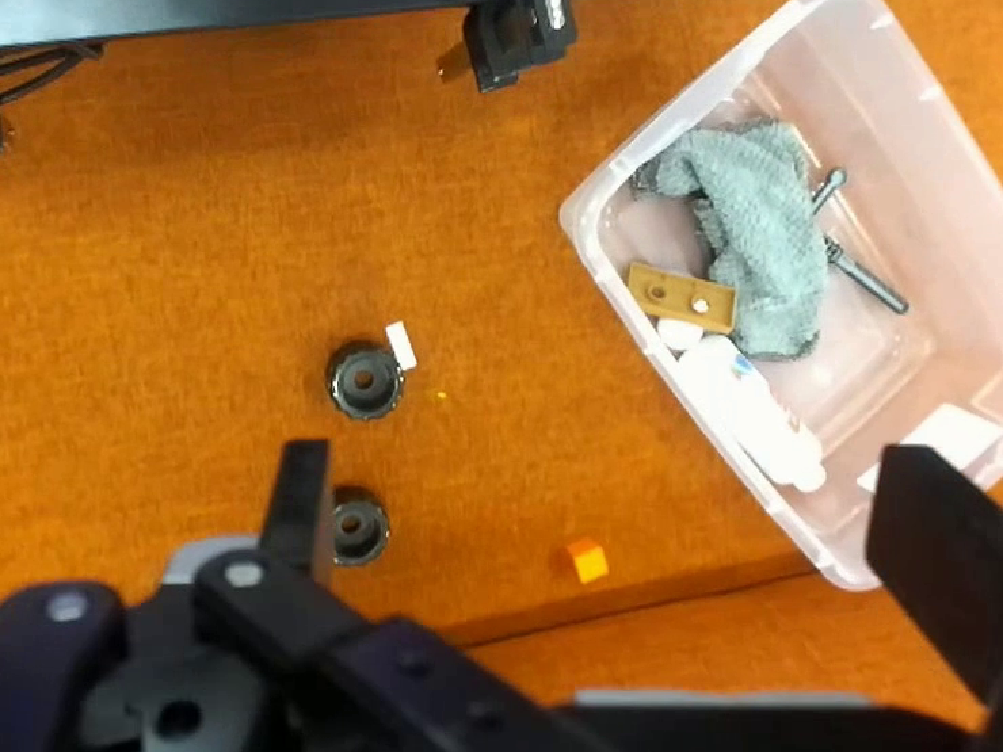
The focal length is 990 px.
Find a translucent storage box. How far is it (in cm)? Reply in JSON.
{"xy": [961, 376], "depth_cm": 82.2}
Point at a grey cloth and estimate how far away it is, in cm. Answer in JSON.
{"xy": [727, 168], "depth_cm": 74.2}
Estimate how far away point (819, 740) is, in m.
0.092
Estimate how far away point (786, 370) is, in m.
0.840
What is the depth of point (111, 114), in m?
0.718
